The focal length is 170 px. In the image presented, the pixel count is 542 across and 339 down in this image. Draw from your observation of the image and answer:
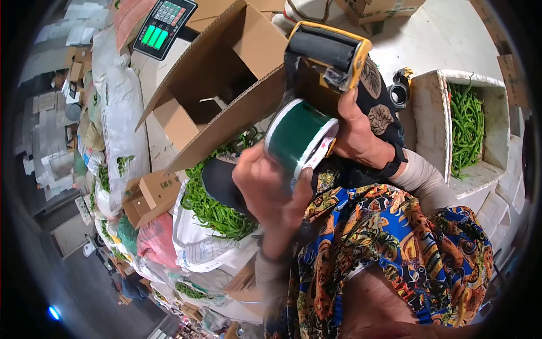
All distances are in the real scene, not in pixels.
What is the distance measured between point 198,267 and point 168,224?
0.34m

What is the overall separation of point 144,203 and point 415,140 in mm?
1602

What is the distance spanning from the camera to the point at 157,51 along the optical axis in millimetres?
417

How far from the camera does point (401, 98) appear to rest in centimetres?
52.1

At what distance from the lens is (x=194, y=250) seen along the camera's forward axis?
32.15 inches

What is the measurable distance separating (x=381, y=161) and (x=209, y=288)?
1372 millimetres

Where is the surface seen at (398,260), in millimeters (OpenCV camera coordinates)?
(139, 110, 128)

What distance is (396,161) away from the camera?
0.722ft

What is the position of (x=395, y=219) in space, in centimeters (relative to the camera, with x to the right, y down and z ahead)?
(17.7, 8.6, 19.1)

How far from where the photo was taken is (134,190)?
2.613 feet

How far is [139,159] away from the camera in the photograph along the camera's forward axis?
0.85 m

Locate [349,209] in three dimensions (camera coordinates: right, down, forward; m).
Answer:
(0.144, 0.092, 0.292)

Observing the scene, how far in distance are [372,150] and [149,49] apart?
70.3cm

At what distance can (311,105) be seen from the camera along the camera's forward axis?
0.17m

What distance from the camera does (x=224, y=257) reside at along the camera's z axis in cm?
73.2

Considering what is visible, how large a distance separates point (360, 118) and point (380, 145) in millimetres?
80

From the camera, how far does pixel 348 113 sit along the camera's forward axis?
15.1 centimetres
